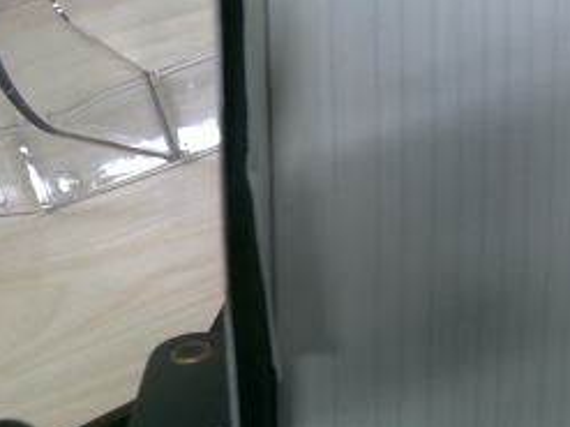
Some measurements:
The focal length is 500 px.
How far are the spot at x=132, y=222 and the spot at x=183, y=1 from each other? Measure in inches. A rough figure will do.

Approximately 5 inches

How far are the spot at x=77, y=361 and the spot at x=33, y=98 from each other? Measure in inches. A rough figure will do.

Approximately 5 inches

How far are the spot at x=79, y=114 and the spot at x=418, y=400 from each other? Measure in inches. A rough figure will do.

Approximately 10 inches

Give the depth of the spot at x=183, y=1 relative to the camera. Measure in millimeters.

Approximately 263 millimeters

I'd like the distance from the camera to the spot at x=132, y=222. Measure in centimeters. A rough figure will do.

Approximately 27 centimeters

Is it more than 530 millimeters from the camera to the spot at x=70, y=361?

Nope

